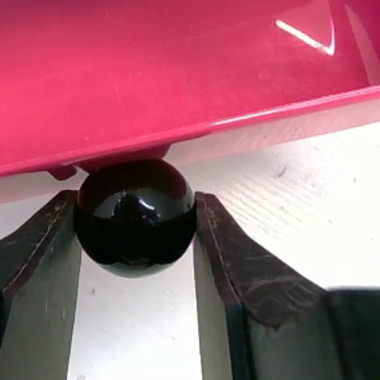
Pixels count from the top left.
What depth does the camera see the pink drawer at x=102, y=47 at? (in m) 0.153
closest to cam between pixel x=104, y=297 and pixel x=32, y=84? pixel x=32, y=84
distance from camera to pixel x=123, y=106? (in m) 0.154
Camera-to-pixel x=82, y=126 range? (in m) 0.153
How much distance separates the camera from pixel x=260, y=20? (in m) 0.155
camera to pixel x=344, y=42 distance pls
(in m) 0.154
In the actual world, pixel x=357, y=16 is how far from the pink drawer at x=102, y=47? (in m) 0.076
